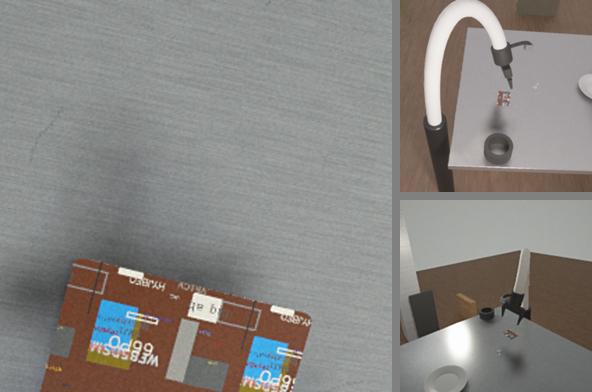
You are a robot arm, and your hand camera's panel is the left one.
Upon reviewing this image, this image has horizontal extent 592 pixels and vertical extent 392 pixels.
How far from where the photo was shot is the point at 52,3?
0.236m

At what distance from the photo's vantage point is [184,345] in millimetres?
248

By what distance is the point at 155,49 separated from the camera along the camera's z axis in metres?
0.240

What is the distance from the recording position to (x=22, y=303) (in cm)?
24.1

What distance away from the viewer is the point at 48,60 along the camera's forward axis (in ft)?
0.777

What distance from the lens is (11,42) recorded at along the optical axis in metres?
0.235

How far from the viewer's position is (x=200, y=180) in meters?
0.245

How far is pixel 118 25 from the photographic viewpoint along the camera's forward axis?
0.239 meters

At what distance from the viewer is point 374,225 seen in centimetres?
25.3
